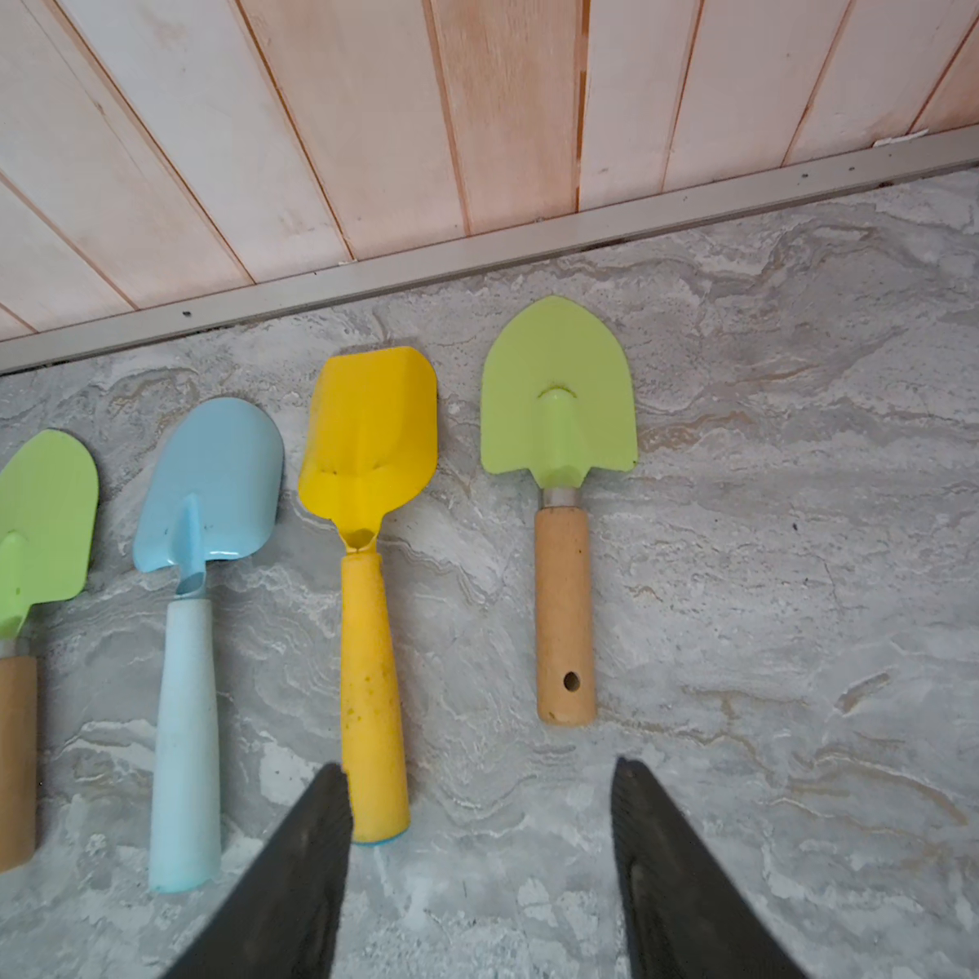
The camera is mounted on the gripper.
1. In terms of the image's left and right, which way does the green shovel near column 559, row 426 go to reach the yellow shovel near column 369, row 463?
[A] right
[B] left
B
2. In the picture, would the green shovel near column 559, row 426 be moved right or left to get to the blue shovel near column 211, row 501?
[A] right
[B] left
B
3. Does the gripper undershoot the yellow shovel near column 369, row 463 with its fingertips when it advances 26 centimeters in its pointing direction?
[A] Yes
[B] No
B
